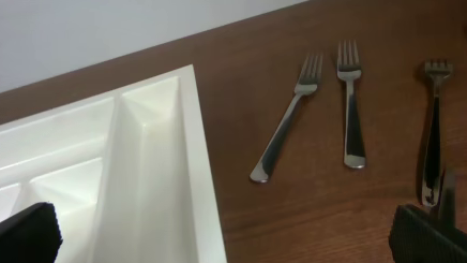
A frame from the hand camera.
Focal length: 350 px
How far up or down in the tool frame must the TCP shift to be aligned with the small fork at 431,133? down: 8.6 centimetres
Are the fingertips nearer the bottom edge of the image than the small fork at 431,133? yes
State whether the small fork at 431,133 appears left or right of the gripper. right
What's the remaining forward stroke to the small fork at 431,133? ~18.9 centimetres
